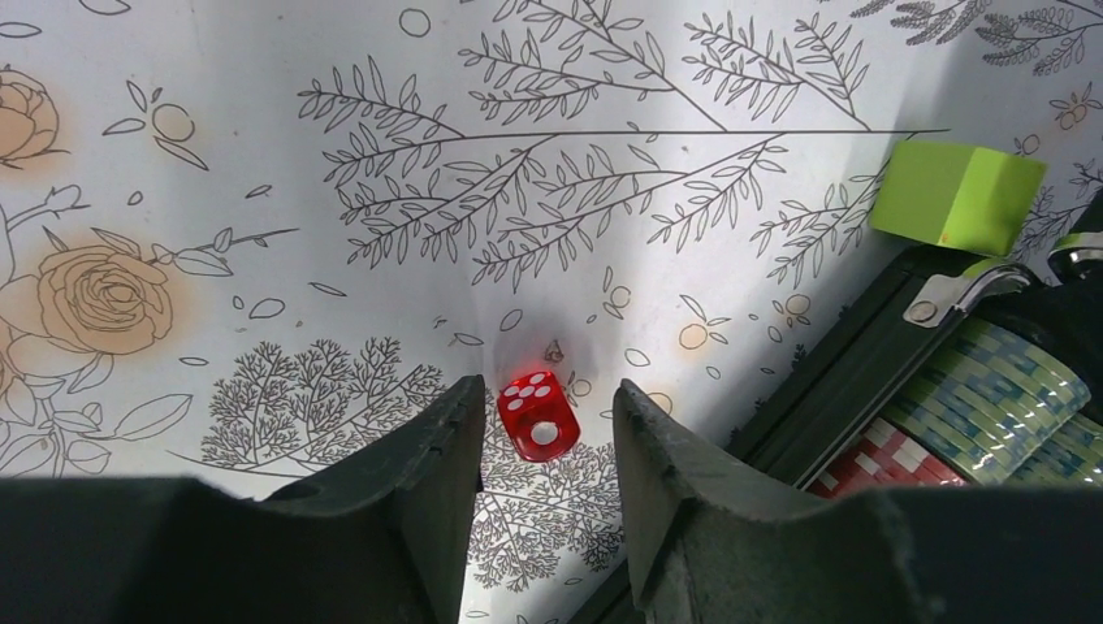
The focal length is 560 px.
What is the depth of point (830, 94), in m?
0.146
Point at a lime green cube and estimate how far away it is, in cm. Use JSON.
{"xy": [959, 189], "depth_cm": 13.6}
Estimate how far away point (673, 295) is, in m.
0.156
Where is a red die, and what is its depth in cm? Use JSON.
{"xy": [533, 408], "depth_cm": 14.0}
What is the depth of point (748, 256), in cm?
15.7
